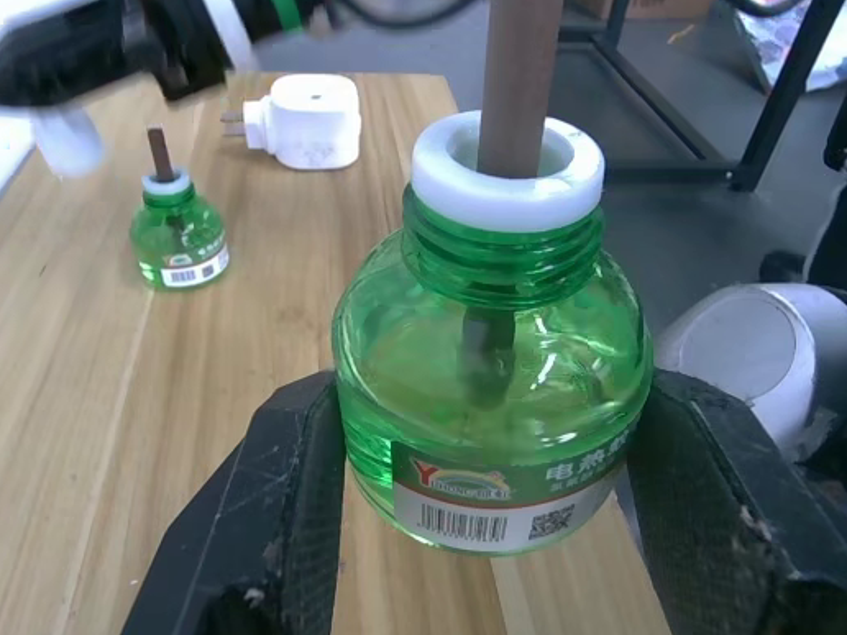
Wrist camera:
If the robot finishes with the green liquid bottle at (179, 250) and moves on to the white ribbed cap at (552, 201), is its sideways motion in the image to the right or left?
right
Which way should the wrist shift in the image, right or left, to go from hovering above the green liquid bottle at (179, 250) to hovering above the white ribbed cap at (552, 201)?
right
